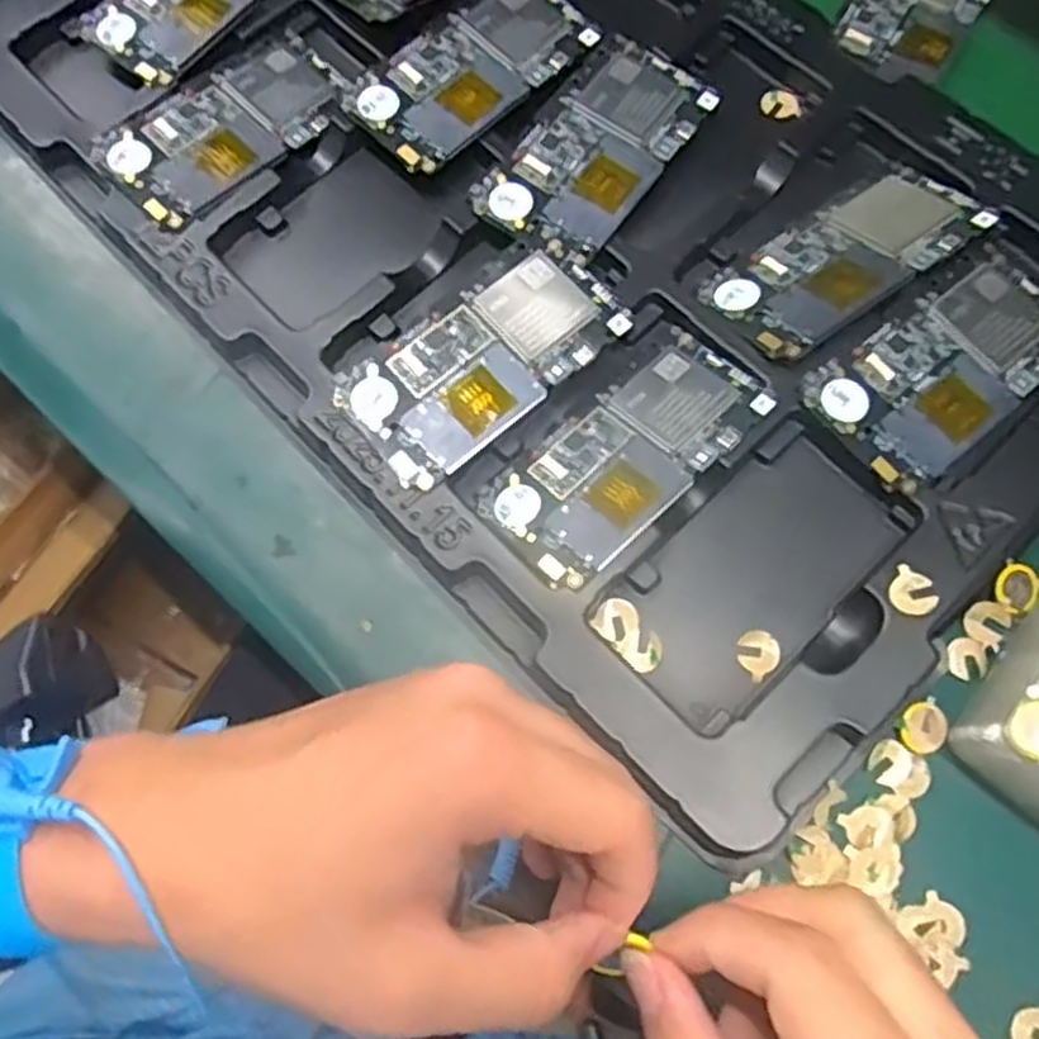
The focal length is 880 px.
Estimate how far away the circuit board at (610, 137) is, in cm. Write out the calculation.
Opposite edges: (661, 56), (513, 235)
True size ~ 11.1 cm
Size in the image = sqrt((661 - 513)**2 + (235 - 56)**2) = 232 px
Depth = focal length * true size / size in the image = 880 * 11.1 / 232 = 42.1 cm
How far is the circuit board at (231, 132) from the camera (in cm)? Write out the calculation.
Opposite edges: (126, 196), (323, 60)
True size ~ 11.7 cm
Size in the image = sqrt((323 - 126)**2 + (196 - 60)**2) = 239 px
Depth = focal length * true size / size in the image = 880 * 11.7 / 239 = 43.1 cm
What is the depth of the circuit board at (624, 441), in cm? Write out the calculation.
Opposite edges: (510, 549), (719, 354)
True size ~ 12.2 cm
Size in the image = sqrt((719 - 510)**2 + (549 - 354)**2) = 286 px
Depth = focal length * true size / size in the image = 880 * 12.2 / 286 = 37.5 cm
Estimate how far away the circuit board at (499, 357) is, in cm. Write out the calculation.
Opposite edges: (369, 445), (586, 272)
True size ~ 12.2 cm
Size in the image = sqrt((586 - 369)**2 + (445 - 272)**2) = 278 px
Depth = focal length * true size / size in the image = 880 * 12.2 / 278 = 38.6 cm
